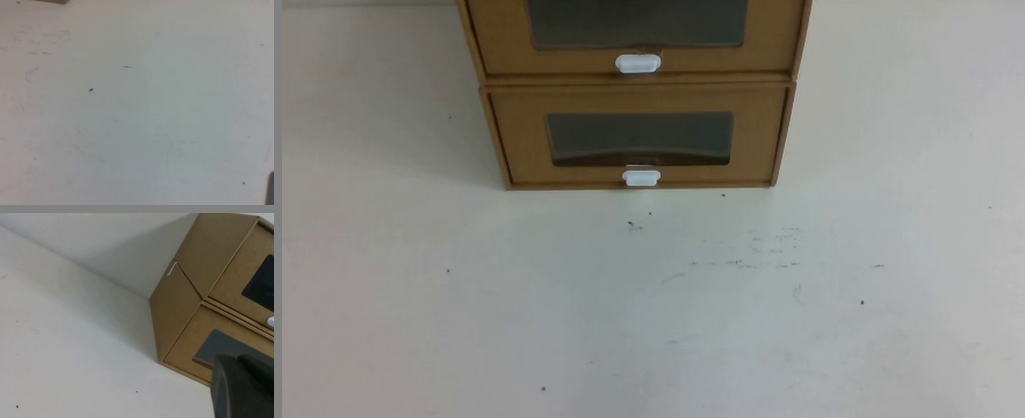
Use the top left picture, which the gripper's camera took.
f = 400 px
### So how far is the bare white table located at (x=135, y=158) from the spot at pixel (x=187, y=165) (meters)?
It comes to 0.04 m.

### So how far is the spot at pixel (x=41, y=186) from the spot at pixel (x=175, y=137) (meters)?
It comes to 0.11 m.

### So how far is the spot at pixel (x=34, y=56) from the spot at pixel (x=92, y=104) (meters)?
It comes to 0.09 m.

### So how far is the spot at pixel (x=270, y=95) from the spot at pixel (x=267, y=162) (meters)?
It comes to 0.08 m.

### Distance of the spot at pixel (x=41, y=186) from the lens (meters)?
Somewhere near 0.27 m.

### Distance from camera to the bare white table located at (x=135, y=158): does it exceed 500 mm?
no

